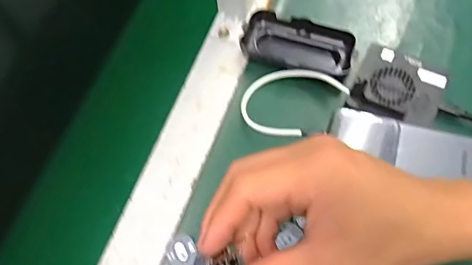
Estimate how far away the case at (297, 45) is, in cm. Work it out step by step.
Edge pixels: (243, 32), (351, 56)
Actual size ≈ 11.1 cm
Size in pixels = √((351 − 243)² + (56 − 32)²) = 111 px
Focal length ≈ 430 px
Depth = focal length × actual size ÷ size in pixels = 430 × 11.1 ÷ 111 = 43.0 cm
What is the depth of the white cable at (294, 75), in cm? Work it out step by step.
Edge pixels: (242, 95), (348, 95)
Actual size ≈ 10.0 cm
Size in pixels = 348 − 242 = 106 px
Depth = focal length × actual size ÷ size in pixels = 430 × 10.0 ÷ 106 = 40.6 cm
